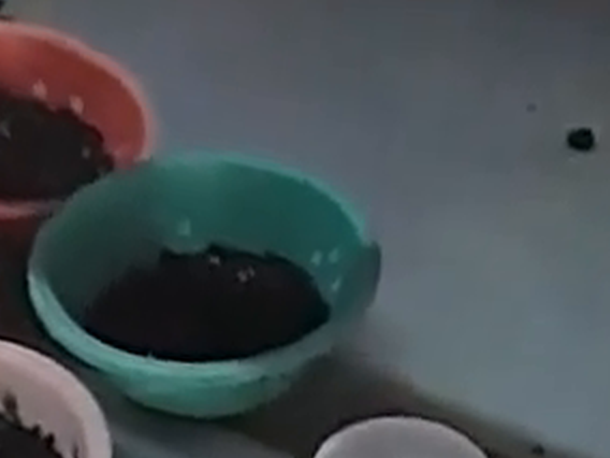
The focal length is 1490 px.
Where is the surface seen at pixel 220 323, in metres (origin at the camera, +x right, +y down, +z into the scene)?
(-0.050, 0.056, 0.874)

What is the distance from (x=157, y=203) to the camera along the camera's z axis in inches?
35.55

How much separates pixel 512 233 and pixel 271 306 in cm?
26.0

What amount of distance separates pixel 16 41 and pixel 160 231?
181 mm

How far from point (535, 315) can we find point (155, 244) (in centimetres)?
30.4

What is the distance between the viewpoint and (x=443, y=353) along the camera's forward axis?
3.617ft

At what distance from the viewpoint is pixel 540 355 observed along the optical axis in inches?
42.06

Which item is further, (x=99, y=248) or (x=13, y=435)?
(x=99, y=248)

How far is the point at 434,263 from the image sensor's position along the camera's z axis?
1.102 m

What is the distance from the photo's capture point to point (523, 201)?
3.469 feet

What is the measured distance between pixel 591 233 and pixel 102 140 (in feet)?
1.129

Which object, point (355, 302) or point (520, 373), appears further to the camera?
point (520, 373)

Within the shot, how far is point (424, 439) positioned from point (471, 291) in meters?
0.340

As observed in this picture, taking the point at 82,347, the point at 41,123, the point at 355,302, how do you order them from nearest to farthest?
the point at 82,347, the point at 355,302, the point at 41,123

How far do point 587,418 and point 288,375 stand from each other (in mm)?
362

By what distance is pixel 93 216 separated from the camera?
0.907 metres

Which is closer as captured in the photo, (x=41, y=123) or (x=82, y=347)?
(x=82, y=347)

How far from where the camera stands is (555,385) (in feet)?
3.500

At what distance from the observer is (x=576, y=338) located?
105.3 cm

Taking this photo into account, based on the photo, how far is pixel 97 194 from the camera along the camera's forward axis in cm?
90.1

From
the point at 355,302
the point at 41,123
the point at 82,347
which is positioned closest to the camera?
the point at 82,347

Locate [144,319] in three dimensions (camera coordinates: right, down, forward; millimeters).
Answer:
(-95, 54, 884)

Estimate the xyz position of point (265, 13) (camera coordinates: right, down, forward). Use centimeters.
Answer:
(-3.2, -17.3, 122.6)
